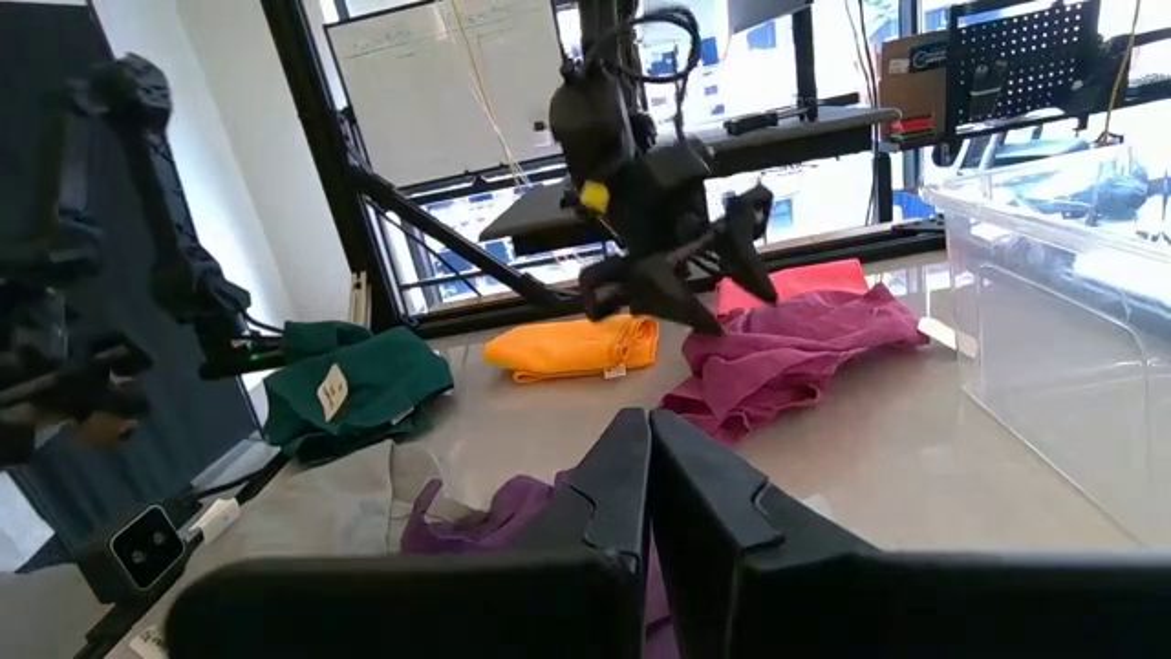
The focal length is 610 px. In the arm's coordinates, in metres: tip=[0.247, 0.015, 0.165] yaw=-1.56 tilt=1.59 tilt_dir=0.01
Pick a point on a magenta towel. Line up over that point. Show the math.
Magenta towel: pixel (805, 348)
Going straight down, the gripper lands: below the image
Offset right in the image ≈ 0.123 m
Offset up in the image ≈ 0.328 m
Image right, in the arm's axes = (cos(yaw), sin(yaw)) = (cos(-1.56), sin(-1.56)) = (0.011, -1.000)
Image up, in the arm's axes = (-sin(yaw), cos(yaw)) = (1.000, 0.011)
Move = offset right × image right + offset up × image up = 0.123 × (0.011, -1.000) + 0.328 × (1.000, 0.011) = (0.329, -0.119) m
Target = tip + move = (0.247, 0.015) + (0.329, -0.119) = (0.576, -0.104) m
Distance to move = √(0.329² + (-0.119)²) = 0.350 m
Lined up already (within 0.02 m)? 0.350 ≥ 0.02, so no
